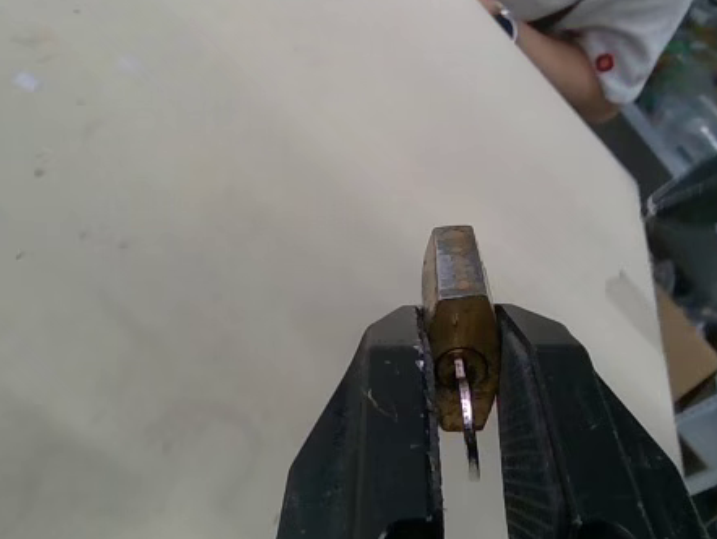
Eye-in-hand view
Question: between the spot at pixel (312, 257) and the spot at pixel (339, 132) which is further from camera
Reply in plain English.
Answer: The spot at pixel (339, 132), by depth.

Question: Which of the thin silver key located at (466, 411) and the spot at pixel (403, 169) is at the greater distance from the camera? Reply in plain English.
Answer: The spot at pixel (403, 169) lies farther out.

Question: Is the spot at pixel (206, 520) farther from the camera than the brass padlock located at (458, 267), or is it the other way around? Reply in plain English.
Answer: I'd go with the spot at pixel (206, 520).

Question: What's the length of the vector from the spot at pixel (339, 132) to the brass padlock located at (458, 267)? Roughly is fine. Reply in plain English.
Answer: About 16 cm apart.

